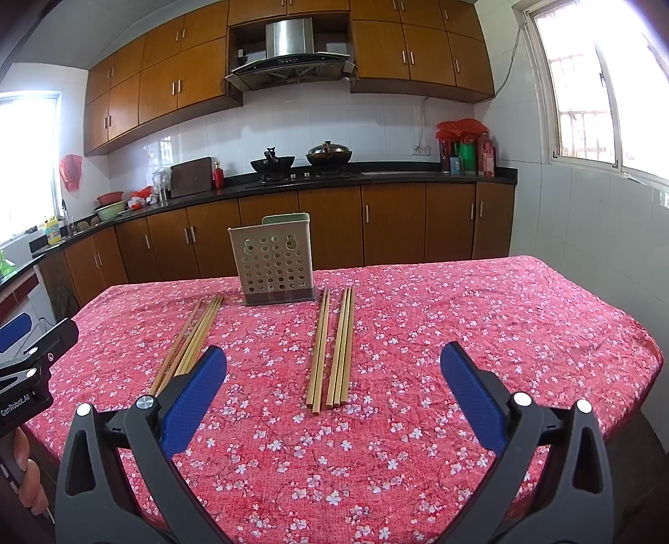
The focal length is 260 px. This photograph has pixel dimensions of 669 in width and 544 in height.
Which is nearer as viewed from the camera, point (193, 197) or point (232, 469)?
point (232, 469)

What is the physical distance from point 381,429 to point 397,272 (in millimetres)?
372

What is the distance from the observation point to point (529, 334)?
292 millimetres

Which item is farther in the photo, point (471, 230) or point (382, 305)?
point (471, 230)

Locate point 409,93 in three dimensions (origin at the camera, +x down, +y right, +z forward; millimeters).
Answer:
(-1446, 607, 1660)

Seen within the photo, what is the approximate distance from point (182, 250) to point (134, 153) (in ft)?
4.443

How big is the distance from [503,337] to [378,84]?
1880mm

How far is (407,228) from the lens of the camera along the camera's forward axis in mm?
1581

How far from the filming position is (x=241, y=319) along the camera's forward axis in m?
0.398

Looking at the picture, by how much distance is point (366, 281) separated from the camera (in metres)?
0.503

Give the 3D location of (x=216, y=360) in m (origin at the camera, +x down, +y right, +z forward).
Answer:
(0.038, -0.050, 0.099)

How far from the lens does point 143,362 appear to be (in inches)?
11.30

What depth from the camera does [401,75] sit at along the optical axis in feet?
4.426

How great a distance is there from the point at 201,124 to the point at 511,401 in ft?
7.951

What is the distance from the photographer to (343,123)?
1.803 meters

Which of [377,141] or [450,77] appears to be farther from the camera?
[377,141]

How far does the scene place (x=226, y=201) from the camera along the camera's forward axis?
4.798ft

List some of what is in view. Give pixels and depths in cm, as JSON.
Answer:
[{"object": "beige perforated utensil holder", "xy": [274, 266], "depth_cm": 41.6}, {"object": "red floral cloth", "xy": [481, 318], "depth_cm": 34.7}]
